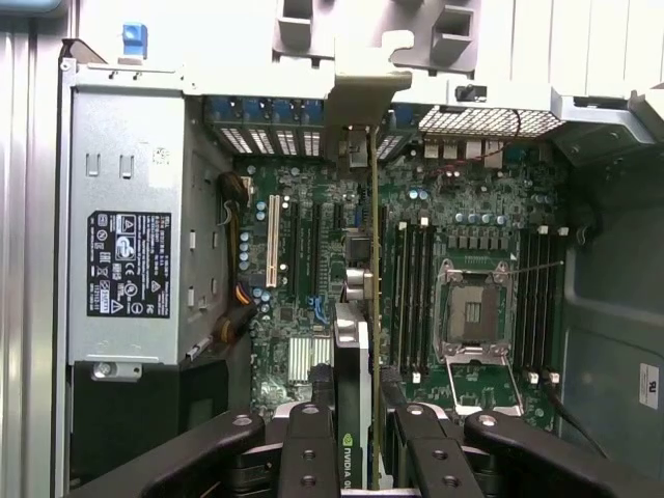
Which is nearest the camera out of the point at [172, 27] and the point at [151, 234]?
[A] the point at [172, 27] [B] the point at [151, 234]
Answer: B
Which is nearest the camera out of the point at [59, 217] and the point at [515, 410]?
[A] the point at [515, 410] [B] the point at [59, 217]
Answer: B
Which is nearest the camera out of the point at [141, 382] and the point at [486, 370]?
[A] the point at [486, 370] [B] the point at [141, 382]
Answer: B
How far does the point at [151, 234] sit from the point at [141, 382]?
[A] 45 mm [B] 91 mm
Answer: B
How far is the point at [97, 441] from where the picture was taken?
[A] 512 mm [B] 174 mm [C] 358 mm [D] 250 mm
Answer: D
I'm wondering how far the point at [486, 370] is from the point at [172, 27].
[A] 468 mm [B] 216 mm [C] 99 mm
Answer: A
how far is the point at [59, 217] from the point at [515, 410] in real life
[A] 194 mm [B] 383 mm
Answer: B
